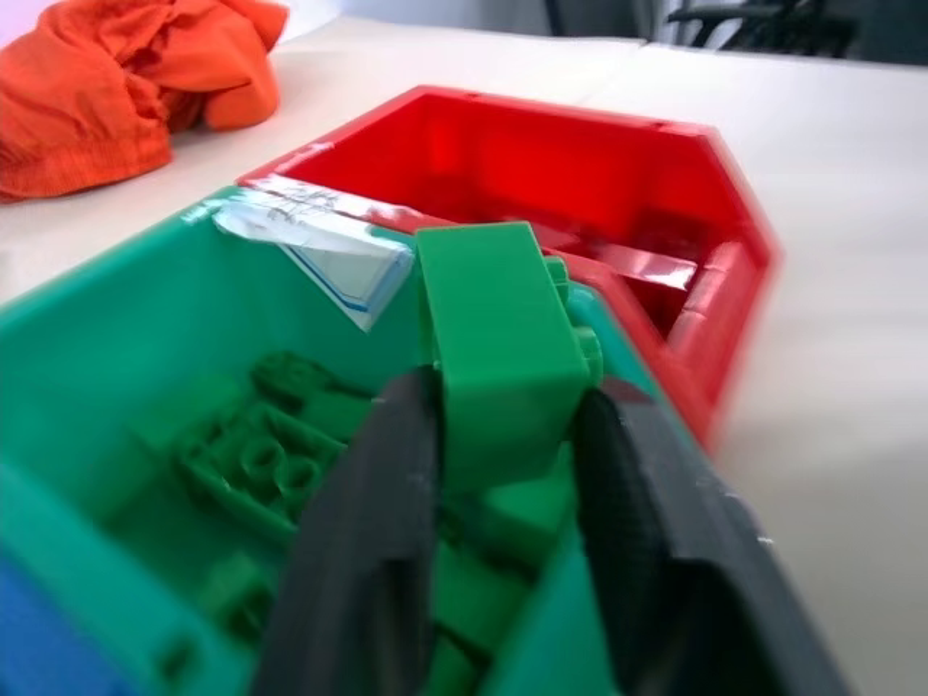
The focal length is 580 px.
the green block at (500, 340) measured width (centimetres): 2.1
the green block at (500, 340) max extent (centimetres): 4.5
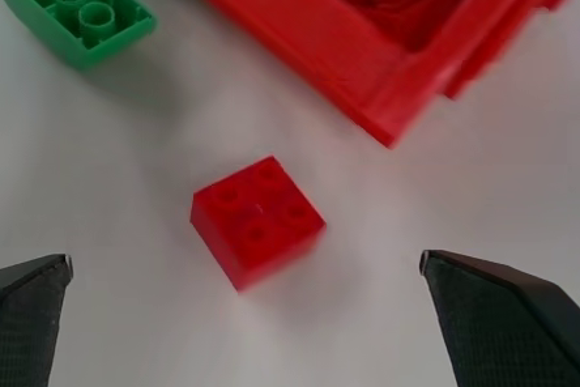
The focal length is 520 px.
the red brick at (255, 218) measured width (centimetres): 3.6
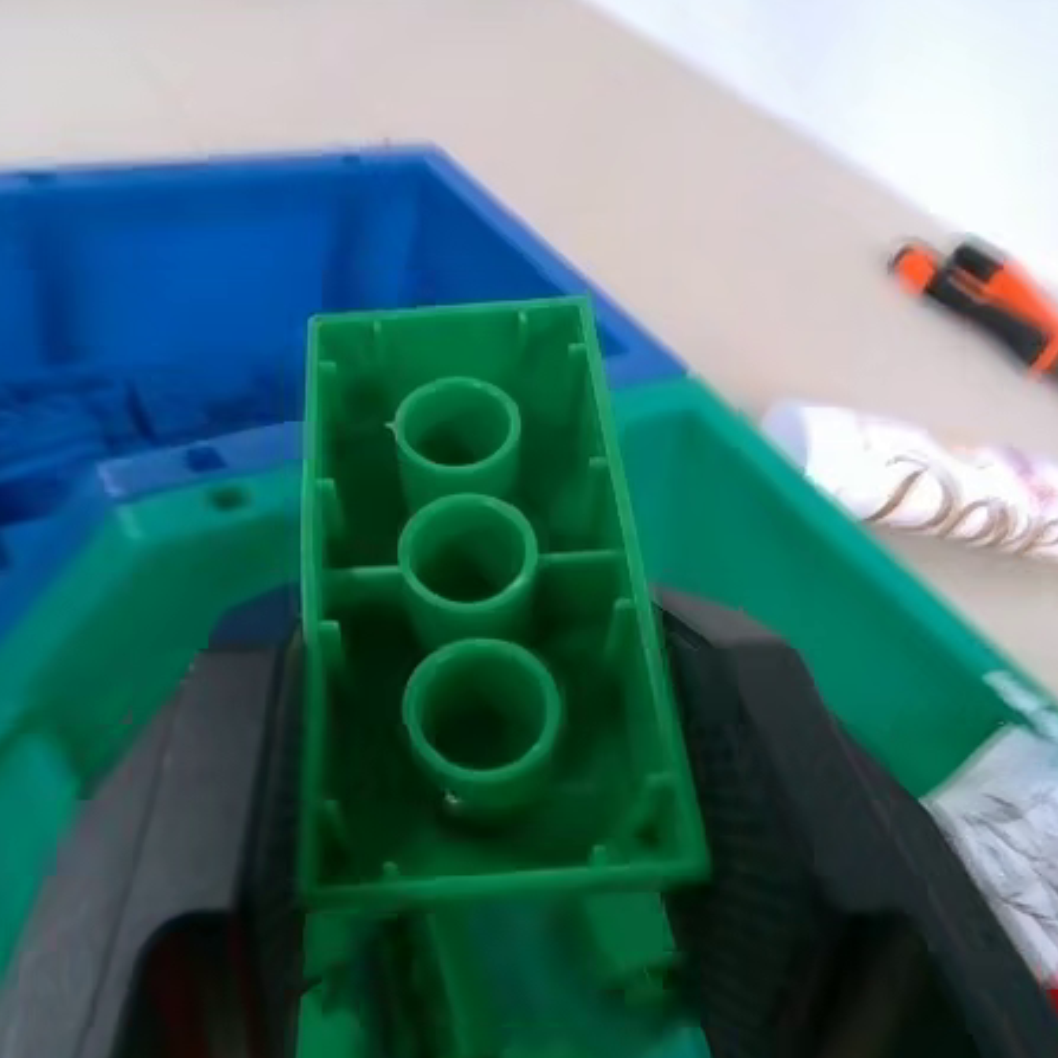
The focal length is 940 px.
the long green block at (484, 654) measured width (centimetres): 2.8
